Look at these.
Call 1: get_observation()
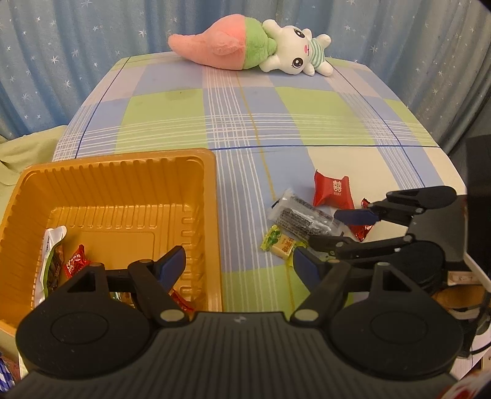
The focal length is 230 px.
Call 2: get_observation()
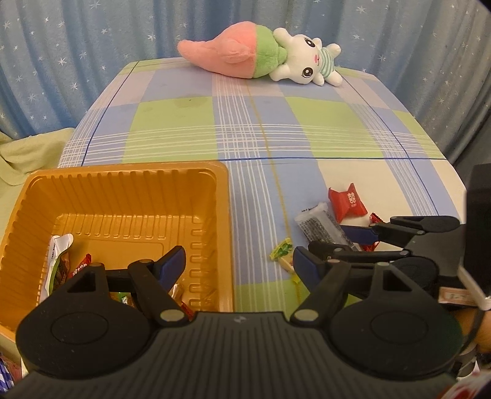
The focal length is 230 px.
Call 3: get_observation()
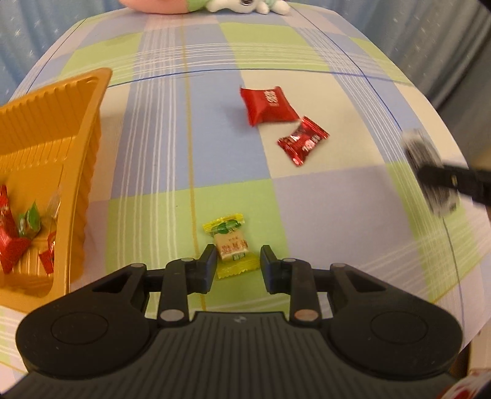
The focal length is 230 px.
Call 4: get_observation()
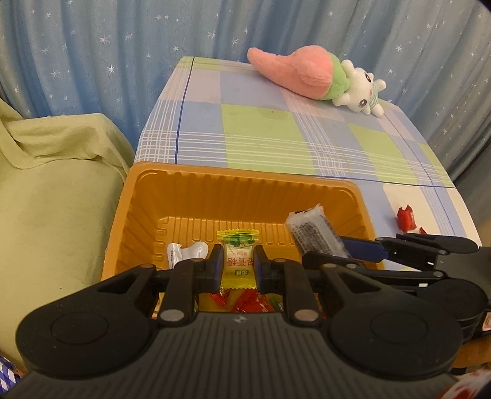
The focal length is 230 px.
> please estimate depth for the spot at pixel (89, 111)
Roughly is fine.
Roughly 74 centimetres from the viewpoint.
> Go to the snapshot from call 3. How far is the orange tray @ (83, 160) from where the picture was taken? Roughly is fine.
Around 13 centimetres.
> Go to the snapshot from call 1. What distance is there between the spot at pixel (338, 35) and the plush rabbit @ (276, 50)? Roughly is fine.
Straight line: 35 centimetres.
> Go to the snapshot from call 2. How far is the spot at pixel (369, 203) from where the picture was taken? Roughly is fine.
29 centimetres.
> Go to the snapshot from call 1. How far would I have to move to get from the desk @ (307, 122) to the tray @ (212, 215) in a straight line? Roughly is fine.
About 27 centimetres apart.
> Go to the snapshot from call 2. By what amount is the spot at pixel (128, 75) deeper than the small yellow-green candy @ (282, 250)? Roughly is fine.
Just about 25 centimetres.
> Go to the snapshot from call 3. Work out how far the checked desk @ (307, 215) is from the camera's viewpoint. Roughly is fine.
It's about 19 centimetres away.
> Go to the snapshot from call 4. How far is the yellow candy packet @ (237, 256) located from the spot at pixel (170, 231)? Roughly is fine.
Roughly 13 centimetres.
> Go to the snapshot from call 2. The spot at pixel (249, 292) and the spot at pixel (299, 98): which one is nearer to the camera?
Looks like the spot at pixel (249, 292).
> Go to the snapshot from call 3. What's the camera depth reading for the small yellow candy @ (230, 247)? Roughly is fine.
It's 16 centimetres away.
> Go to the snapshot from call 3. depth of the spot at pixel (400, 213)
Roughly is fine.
The spot at pixel (400, 213) sits about 20 centimetres away.
